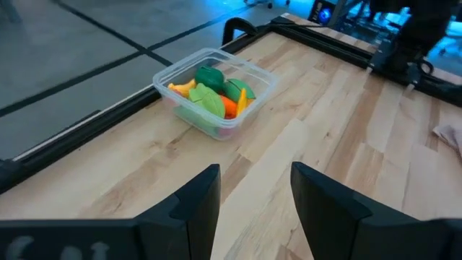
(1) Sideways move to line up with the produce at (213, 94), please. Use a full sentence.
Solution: The left/right gap between the gripper fingers and the produce at (213, 94) measures 1.7 inches to the left.
